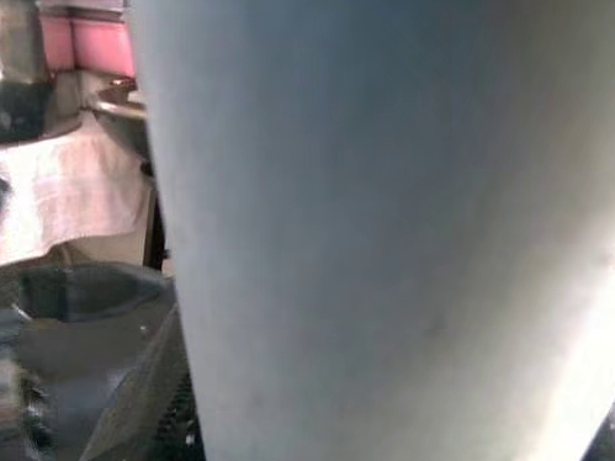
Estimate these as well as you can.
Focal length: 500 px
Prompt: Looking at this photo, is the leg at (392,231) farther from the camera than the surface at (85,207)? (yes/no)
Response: No

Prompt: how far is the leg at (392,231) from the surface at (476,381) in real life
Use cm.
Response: 2.0 centimeters

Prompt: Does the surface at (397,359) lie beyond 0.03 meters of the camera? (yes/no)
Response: Yes

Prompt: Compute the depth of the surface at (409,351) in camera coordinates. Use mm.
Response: 50 millimeters

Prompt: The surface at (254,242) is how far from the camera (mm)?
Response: 49 millimeters

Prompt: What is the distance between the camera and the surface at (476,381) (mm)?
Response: 52 millimeters

